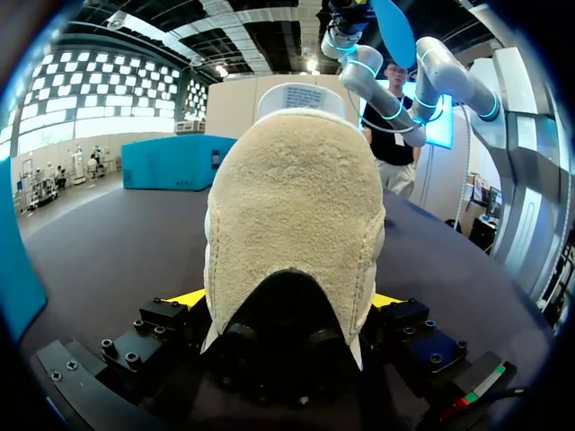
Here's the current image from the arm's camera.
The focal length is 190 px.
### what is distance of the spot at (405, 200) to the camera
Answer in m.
0.57

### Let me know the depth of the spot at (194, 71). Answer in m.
4.55

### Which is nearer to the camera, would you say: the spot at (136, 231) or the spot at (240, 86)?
spot at (136, 231)

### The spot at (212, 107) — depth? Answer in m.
2.27

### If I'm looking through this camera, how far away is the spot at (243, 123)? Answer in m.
2.26

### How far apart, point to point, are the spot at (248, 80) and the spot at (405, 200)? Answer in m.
2.49

